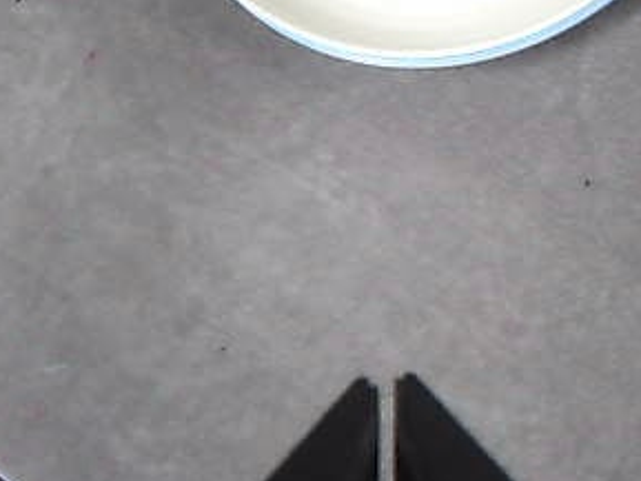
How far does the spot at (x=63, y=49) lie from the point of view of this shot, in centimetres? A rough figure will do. about 39 cm
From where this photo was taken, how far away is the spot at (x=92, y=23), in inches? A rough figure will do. about 15 in
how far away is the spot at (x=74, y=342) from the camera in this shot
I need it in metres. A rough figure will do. about 0.37 m
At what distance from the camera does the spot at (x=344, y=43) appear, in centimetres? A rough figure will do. about 34 cm
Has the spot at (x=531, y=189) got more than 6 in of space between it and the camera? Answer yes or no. yes
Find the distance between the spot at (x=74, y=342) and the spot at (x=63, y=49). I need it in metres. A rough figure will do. about 0.11 m
